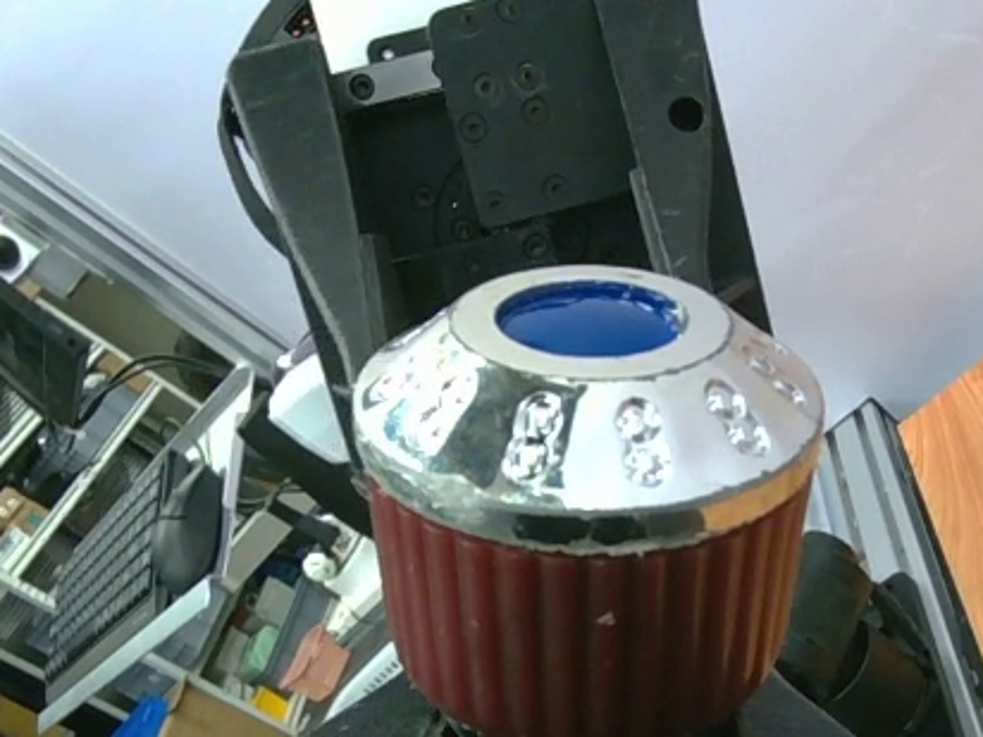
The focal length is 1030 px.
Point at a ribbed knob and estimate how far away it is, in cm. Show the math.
Location: (590, 423)
Edge pixels: (373, 512), (802, 512)
Size in the image = 802 - 373 = 429 px
Actual size: about 3.3 cm
Depth = focal length * actual size / size in the image = 1030 * 3.3 / 429 = 7.9 cm
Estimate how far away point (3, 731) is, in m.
4.08
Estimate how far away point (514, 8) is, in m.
0.23
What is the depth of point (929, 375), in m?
0.82
